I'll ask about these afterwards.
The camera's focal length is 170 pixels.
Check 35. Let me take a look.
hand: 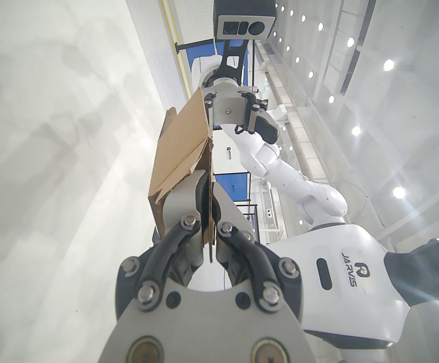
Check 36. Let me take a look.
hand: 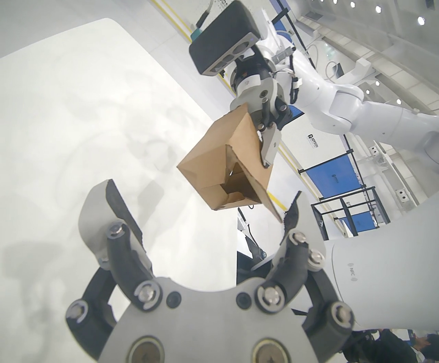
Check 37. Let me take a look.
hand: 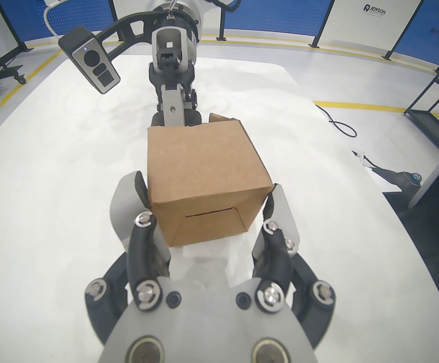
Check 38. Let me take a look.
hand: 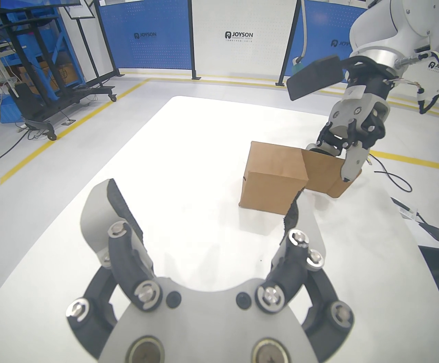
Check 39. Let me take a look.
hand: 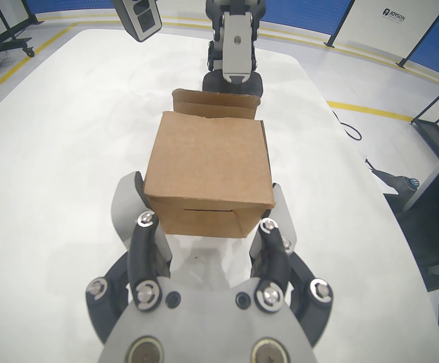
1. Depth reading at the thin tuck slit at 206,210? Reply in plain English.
The depth is 4 in.
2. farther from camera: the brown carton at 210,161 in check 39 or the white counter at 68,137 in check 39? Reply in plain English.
The white counter is further away.
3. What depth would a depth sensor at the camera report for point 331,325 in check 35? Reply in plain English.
13 in, roughly.
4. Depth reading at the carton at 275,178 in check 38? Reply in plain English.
The carton at 275,178 in check 38 sits about 9 in away.
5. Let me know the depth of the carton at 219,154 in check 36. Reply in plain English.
It's about 6 in away.
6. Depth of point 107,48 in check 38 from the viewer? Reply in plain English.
It's 107 in away.
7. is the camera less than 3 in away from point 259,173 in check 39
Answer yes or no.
no
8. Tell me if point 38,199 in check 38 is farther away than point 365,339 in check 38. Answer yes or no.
yes
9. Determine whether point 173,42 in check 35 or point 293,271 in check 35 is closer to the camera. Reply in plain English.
Point 293,271 in check 35 is closest.
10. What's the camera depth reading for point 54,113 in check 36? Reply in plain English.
10 in.
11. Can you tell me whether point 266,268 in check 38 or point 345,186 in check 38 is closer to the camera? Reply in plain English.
Pretty sure it's point 266,268 in check 38.
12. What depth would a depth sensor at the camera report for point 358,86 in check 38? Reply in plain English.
Looks like 8 in.
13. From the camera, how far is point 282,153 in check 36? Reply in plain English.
The depth is 144 in.
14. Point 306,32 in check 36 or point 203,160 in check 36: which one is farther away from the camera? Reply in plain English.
It would be point 306,32 in check 36.
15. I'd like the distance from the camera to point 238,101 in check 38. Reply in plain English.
85 in, roughly.
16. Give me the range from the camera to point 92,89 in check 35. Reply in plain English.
Somewhere near 11 in.
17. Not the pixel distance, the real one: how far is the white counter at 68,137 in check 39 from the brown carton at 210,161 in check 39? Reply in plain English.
Close to 9 in.
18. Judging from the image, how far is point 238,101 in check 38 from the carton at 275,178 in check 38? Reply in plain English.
Approximately 88 in.
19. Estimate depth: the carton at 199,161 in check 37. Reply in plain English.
4 in.
